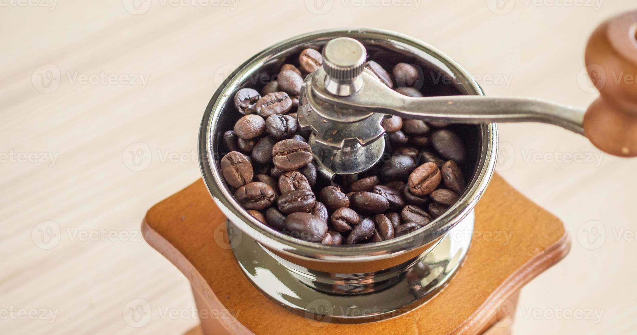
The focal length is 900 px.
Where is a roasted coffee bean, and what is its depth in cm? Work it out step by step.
Location: (306, 227)
Opposite edges: (285, 221), (327, 233)
Size in the image = sqrt((327 - 285)^2 + (233 - 221)^2) = 44 px
Real size ≈ 1.1 cm
Depth = focal length * real size / size in the image = 900 * 1.1 / 44 = 22.5 cm
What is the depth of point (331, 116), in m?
0.240
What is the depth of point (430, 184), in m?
0.253
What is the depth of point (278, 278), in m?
0.271
